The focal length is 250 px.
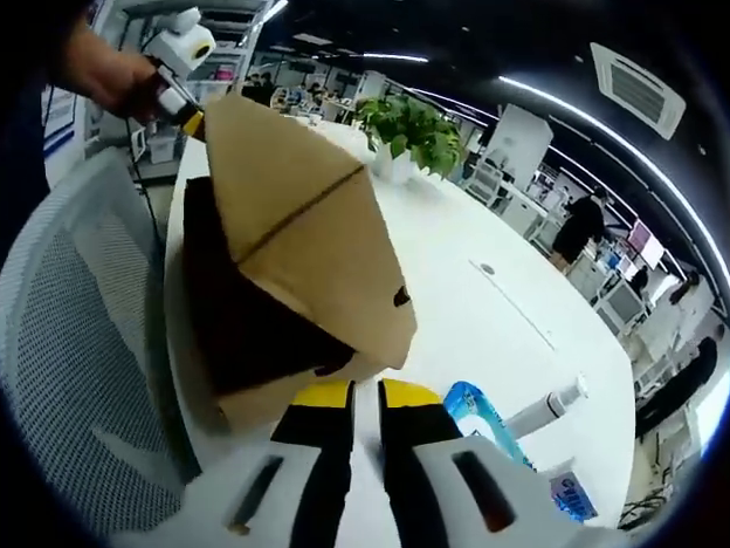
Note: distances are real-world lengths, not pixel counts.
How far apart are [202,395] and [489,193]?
11.657ft

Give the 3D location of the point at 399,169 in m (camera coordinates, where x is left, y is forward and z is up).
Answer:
(-0.113, 0.750, 0.342)

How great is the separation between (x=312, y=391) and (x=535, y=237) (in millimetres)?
3366

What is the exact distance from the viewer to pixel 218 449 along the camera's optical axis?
0.136 meters

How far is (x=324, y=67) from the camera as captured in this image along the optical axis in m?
4.869

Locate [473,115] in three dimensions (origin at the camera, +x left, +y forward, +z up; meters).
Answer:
(-2.763, 4.899, 4.041)

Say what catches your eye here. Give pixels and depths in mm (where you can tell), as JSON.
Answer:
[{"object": "grey mesh chair", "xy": [71, 358]}, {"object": "blue packet", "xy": [481, 423], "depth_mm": 190}, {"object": "white tube", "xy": [551, 408], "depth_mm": 170}, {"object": "raised lid", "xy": [300, 230]}]

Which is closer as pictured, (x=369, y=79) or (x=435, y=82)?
(x=435, y=82)

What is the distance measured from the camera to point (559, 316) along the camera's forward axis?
1.652 ft

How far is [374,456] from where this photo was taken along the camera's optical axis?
177 mm

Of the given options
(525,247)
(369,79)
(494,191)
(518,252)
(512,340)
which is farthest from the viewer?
(369,79)

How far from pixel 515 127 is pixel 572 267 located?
386.1 centimetres

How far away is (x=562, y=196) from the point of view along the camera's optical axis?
4.076 meters

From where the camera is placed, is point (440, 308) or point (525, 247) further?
point (525, 247)

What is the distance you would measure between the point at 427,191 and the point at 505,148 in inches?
204.46

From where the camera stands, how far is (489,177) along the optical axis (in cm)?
291.7

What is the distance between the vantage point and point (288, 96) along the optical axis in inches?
191.00

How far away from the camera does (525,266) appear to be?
66.4 centimetres
